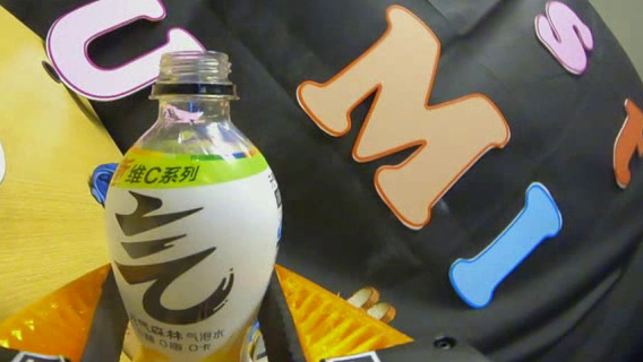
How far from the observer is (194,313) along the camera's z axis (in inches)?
3.92

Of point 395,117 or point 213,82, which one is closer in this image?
point 213,82

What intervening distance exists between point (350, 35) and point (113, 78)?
1.640ft

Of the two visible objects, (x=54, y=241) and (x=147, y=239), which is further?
(x=54, y=241)

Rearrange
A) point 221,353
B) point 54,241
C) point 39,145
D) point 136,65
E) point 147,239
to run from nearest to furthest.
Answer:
point 147,239, point 221,353, point 54,241, point 39,145, point 136,65

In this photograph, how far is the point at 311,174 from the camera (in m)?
0.67

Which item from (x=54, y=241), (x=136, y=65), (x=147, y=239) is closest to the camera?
(x=147, y=239)

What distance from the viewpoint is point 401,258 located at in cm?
66.9

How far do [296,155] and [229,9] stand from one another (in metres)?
0.39

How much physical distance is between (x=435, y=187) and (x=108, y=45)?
0.78 m

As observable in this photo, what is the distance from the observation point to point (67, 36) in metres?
0.56

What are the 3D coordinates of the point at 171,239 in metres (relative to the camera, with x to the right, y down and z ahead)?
(-0.039, 0.019, 0.090)

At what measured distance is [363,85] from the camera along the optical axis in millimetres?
683

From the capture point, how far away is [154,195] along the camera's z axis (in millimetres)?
88

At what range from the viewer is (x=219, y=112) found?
10.9 centimetres

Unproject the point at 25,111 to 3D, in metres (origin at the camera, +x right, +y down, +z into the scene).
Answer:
(-0.395, -0.093, 0.357)

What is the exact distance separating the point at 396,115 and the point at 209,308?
635 millimetres

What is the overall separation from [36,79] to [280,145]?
18.45 inches

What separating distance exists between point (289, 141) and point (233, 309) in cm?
58.0

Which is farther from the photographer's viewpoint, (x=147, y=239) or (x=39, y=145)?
(x=39, y=145)

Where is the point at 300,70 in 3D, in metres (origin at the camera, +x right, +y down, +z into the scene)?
(-0.035, -0.243, 0.678)

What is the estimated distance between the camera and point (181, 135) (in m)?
0.10

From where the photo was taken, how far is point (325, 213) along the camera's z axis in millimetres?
669
